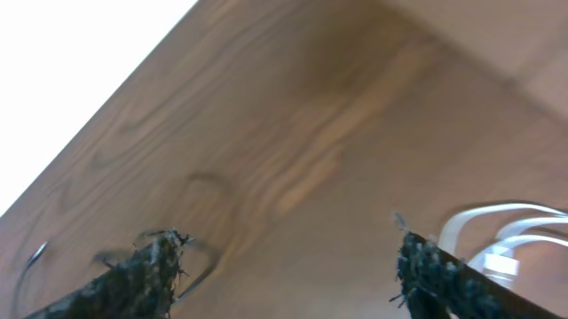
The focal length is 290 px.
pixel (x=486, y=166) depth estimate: 27.7 centimetres
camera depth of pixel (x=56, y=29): 37.3 centimetres
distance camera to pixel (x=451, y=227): 27.8 centimetres
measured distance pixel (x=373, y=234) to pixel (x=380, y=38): 22.7 centimetres
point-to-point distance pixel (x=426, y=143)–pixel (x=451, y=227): 8.7 centimetres
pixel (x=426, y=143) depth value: 30.0 centimetres
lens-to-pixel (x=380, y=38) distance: 34.0 centimetres
